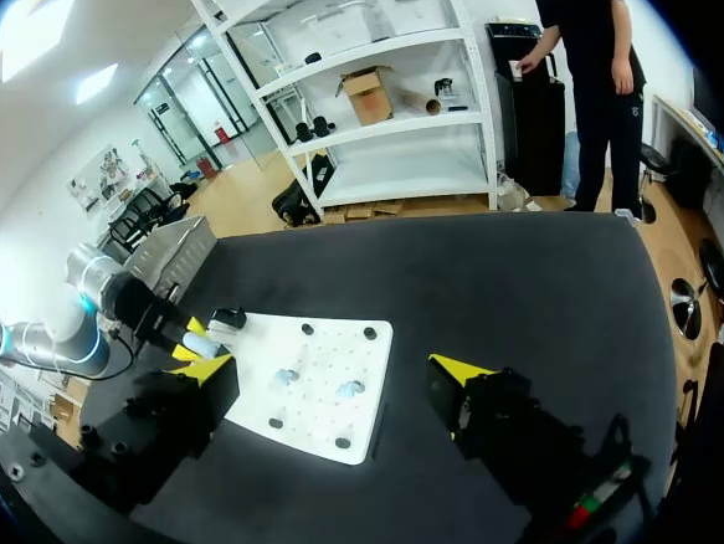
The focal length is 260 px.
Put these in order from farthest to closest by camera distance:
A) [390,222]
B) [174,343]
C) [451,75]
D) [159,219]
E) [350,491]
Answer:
[159,219] → [451,75] → [390,222] → [174,343] → [350,491]

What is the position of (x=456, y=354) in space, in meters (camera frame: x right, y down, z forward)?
(0.097, 0.083, 0.246)

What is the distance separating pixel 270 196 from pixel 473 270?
2.38m

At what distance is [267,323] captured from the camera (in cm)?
34.4

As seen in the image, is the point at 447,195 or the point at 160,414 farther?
the point at 447,195

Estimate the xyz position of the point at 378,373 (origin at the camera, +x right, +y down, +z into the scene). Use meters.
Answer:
(0.018, 0.104, 0.256)

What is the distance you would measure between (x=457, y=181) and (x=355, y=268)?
4.171 feet

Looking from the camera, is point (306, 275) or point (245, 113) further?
point (245, 113)

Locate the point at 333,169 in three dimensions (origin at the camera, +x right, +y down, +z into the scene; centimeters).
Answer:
(-21.5, -80.4, 194.4)

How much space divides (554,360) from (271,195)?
8.302 feet

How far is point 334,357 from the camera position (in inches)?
11.16

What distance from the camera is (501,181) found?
1276 millimetres

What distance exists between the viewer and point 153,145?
2.97m

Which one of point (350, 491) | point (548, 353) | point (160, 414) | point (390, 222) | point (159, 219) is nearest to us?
point (160, 414)

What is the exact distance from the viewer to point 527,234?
30.8cm

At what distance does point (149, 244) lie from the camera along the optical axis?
0.62 metres

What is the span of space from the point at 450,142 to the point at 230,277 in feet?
5.58

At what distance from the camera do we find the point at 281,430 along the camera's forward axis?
9.42 inches

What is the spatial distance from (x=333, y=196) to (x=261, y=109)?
2.433 ft

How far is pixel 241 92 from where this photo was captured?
2.46 m

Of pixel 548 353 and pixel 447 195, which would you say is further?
pixel 447 195

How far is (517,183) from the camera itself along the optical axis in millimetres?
1296

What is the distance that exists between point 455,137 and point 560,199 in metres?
0.82
